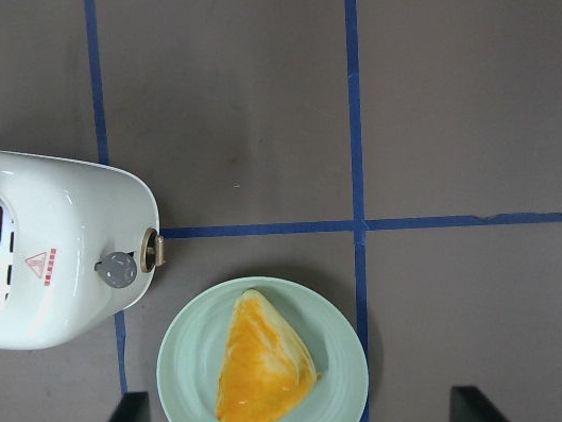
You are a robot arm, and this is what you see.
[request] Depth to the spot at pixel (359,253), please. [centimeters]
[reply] Close to 46.8cm.
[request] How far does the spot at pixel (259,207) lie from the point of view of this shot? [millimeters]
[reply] I'd say 467mm.
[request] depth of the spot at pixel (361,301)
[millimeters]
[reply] It's 472mm away.
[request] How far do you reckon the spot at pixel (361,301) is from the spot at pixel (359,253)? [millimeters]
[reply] Looks like 46mm.
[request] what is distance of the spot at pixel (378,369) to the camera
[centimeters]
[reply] It's about 47.9cm away.
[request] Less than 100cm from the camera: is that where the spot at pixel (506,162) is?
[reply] Yes.
